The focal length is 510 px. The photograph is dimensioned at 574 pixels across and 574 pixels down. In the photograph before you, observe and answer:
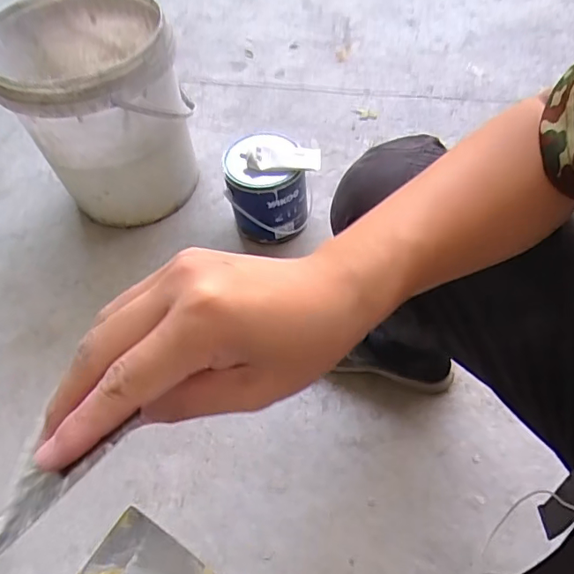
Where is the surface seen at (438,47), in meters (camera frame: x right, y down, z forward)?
(0.428, -0.676, 1.395)

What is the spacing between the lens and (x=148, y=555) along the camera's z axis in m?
0.24

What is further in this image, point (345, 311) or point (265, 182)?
point (265, 182)

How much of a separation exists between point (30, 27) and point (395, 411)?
37.23 inches

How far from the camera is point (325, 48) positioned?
1.42 meters

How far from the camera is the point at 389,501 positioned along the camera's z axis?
73.2 centimetres

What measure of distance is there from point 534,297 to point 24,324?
87.1cm

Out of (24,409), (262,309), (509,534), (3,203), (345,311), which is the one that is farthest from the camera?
(3,203)

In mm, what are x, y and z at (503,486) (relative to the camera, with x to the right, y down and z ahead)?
(317, 290, 738)

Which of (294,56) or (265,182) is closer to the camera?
(265,182)

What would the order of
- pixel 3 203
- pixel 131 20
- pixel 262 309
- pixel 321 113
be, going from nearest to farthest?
pixel 262 309 → pixel 131 20 → pixel 3 203 → pixel 321 113

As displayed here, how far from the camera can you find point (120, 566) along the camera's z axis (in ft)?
0.76

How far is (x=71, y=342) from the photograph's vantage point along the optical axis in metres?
0.94

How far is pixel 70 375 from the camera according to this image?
0.22m

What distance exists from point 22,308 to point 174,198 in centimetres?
34.0

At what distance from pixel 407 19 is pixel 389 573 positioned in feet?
4.96

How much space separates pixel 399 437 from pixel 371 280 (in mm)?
581

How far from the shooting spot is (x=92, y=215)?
42.45 inches

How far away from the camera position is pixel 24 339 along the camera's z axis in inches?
37.23

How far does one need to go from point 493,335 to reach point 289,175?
559 mm

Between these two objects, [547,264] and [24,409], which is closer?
[547,264]

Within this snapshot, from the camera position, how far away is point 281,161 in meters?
0.91

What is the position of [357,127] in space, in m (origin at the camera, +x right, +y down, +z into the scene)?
(0.174, -0.390, 1.230)
